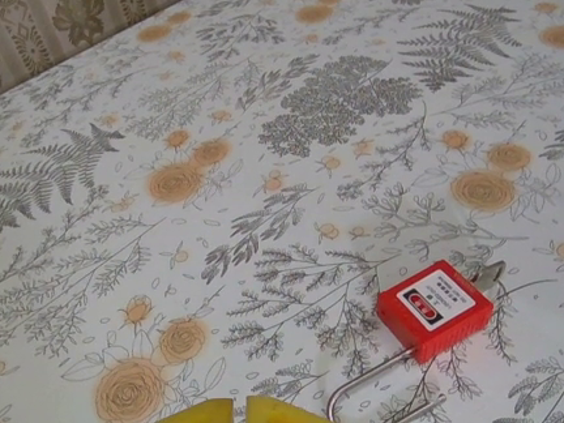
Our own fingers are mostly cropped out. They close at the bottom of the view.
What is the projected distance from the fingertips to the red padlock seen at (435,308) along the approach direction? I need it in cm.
~15.2 centimetres

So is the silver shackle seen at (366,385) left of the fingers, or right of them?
Right

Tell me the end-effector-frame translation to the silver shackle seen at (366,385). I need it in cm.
Right 7.0 centimetres, down 11.3 centimetres, forward 13.4 centimetres

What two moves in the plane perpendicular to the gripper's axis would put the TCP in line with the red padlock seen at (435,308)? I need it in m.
Right 0.106 metres, down 0.077 metres

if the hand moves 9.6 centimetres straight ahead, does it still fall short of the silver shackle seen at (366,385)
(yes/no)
Yes

